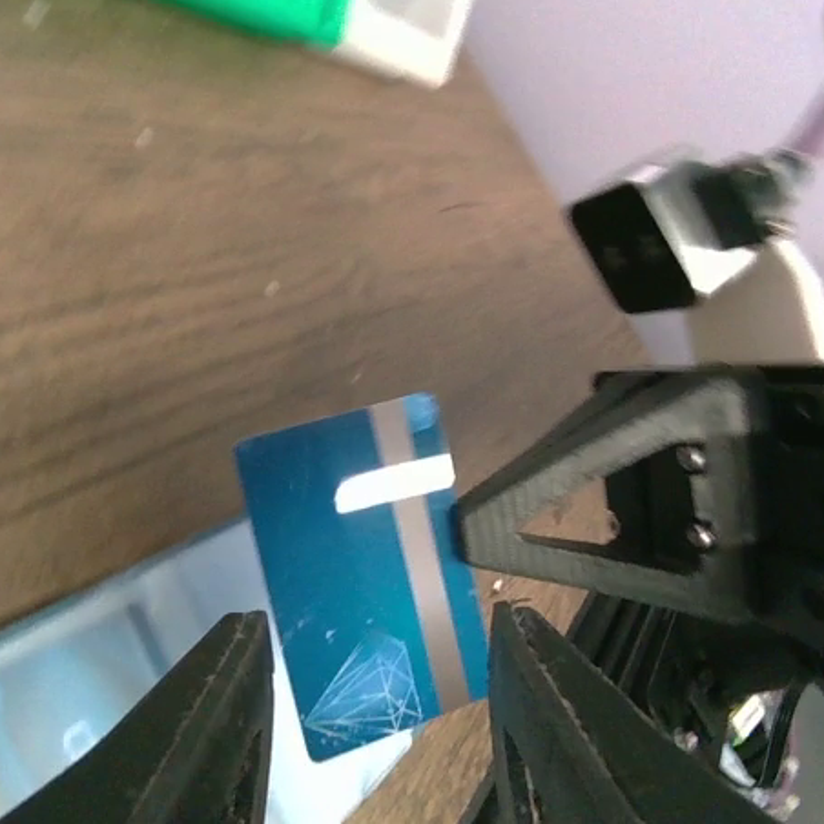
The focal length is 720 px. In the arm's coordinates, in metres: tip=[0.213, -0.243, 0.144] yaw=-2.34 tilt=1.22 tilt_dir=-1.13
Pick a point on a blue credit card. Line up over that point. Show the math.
Blue credit card: pixel (352, 491)
Going straight down, the gripper lands at: (12, 771)
Gap right in the image ≈ 0.038 m
Gap up in the image ≈ 0.059 m
Image right, in the arm's axes = (cos(yaw), sin(yaw)) = (cos(-2.34), sin(-2.34)) = (-0.696, -0.718)
Image up, in the arm's axes = (-sin(yaw), cos(yaw)) = (0.718, -0.696)
Move = gap right × image right + gap up × image up = 0.038 × (-0.696, -0.718) + 0.059 × (0.718, -0.696) = (0.016, -0.068) m
Goal = tip + move = (0.213, -0.243) + (0.016, -0.068) = (0.229, -0.311) m
Distance to move = √(0.016² + (-0.068)²) = 0.070 m
Lined up already (within 0.02 m)? 0.070 ≥ 0.02, so no
